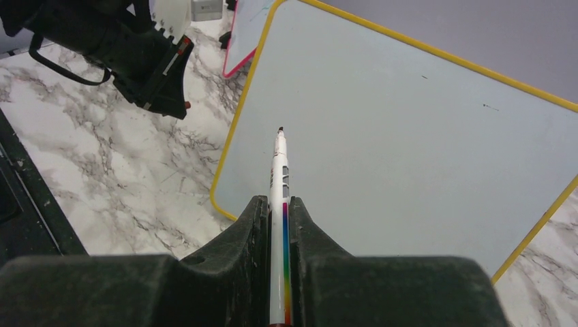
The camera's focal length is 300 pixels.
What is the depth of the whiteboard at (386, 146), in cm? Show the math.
True size ≈ 34.7 cm
Endpoints: (241, 98), (559, 204)
Apparent size = √((559 - 241)² + (204 - 98)²) = 335 px
Depth = focal length · true size / apparent size = 300 · 34.7 / 335 = 31.1 cm
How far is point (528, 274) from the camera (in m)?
0.44
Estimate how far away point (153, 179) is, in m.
0.44
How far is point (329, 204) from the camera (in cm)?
35.2
